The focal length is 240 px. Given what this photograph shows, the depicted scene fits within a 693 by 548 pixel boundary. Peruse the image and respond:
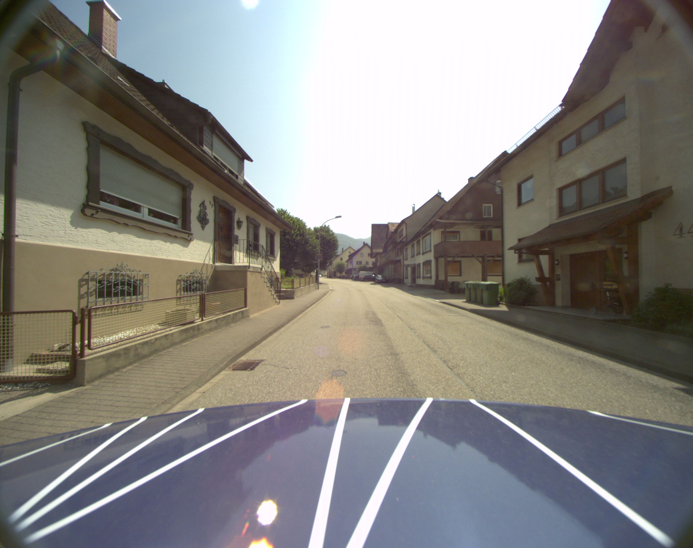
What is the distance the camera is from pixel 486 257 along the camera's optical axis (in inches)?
762

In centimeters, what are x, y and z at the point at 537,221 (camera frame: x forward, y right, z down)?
(1096, 856, -247)

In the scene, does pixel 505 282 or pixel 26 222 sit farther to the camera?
pixel 505 282

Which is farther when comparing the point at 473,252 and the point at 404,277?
the point at 404,277

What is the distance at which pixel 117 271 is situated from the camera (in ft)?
15.9

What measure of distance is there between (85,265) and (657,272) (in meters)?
13.2

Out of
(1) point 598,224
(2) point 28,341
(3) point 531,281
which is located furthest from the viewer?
(3) point 531,281

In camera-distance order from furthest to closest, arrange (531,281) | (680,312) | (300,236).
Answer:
(300,236) → (531,281) → (680,312)

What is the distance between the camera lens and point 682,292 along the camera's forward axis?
604 centimetres

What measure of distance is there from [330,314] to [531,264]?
974 cm

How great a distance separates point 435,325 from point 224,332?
6413 millimetres

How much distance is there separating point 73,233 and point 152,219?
2.28 meters

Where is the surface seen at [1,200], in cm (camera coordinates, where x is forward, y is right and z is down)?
(323, -460, -100)

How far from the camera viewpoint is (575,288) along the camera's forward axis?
9.09 m

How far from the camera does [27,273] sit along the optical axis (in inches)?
141

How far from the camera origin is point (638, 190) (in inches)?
265

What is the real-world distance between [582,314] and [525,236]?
448 centimetres

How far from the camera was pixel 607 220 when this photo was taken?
7276mm

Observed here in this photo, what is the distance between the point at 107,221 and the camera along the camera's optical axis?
4.66 m

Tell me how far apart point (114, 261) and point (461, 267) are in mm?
22756

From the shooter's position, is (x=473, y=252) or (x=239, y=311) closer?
(x=239, y=311)

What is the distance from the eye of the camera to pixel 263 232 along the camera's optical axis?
40.9 ft

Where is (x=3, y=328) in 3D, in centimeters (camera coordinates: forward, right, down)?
(302, -427, 65)
